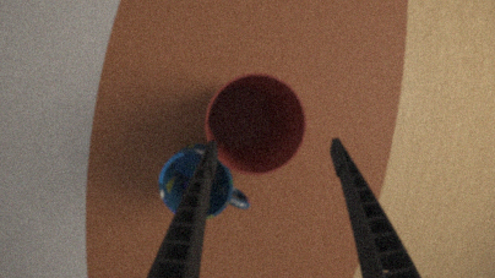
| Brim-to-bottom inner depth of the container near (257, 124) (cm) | 12.8 |
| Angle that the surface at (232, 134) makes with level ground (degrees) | 0 |
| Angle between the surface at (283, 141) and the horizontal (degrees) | 90 |
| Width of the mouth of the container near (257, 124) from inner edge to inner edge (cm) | 8.2 |
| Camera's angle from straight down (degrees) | 11 |
